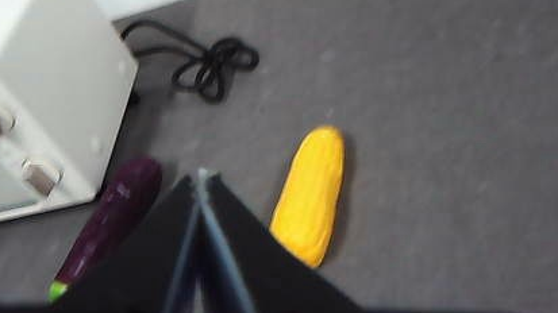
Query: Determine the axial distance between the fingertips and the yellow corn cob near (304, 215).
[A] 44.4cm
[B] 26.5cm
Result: [B]
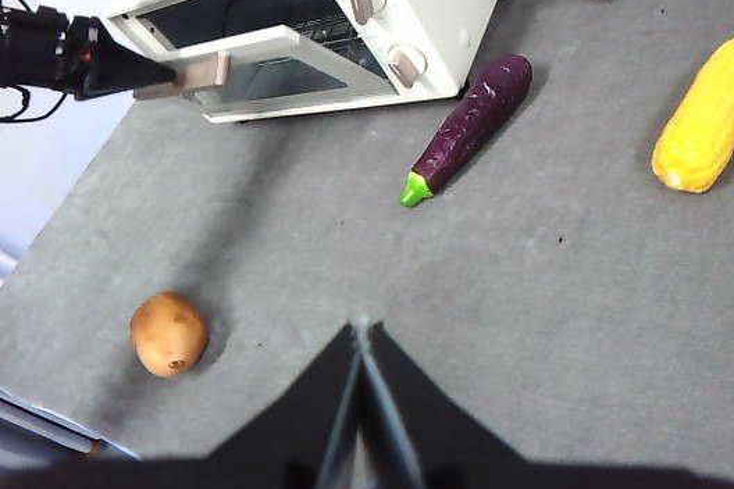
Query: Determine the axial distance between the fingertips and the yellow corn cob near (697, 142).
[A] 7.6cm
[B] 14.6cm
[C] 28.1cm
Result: [C]
